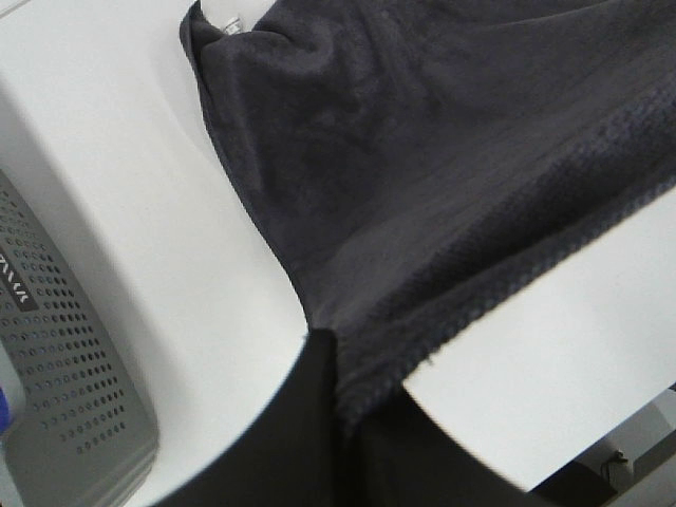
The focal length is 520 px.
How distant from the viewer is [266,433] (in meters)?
0.08

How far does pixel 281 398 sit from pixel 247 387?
1.148 feet

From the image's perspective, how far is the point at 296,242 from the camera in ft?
1.39

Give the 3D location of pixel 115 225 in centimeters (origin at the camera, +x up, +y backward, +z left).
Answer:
(0.4, -43.6, 18.3)

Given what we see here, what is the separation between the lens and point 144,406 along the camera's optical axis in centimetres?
41.6

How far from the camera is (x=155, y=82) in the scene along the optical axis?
0.45 m

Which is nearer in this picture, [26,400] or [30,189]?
[26,400]

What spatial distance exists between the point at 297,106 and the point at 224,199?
99 mm

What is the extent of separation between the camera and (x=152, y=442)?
397 mm

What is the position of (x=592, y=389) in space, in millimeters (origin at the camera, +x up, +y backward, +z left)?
(-124, -413, -201)

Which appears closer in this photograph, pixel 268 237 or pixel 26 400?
pixel 26 400

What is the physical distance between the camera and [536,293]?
1.389ft

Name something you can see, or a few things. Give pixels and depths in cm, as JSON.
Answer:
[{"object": "small white tag", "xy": [232, 27], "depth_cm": 45.8}]

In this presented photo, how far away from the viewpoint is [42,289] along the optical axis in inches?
13.52

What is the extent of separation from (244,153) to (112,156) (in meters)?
0.11

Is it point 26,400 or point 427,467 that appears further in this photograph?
point 26,400

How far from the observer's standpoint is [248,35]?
438 mm

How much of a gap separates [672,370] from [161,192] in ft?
1.43
